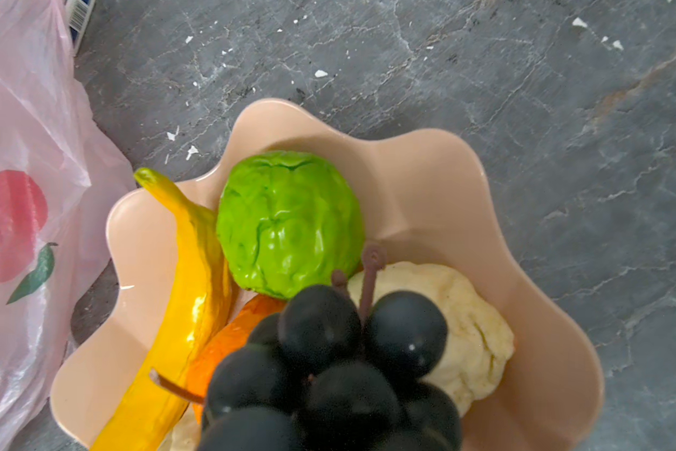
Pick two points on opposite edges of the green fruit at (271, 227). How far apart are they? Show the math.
True span ≈ 6.1 cm
Edges: (222, 246), (354, 196)
Apparent span = √((354 - 222)² + (246 - 196)²) = 141 px
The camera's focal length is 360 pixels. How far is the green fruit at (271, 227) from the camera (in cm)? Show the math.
Depth = focal length · true span / apparent span = 360 · 6.1 / 141 = 15.6 cm
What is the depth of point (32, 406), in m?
0.22
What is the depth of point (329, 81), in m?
0.25
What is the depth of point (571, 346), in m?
0.13
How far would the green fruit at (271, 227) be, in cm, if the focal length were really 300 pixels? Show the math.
Depth = focal length · true span / apparent span = 300 · 6.1 / 141 = 13.0 cm
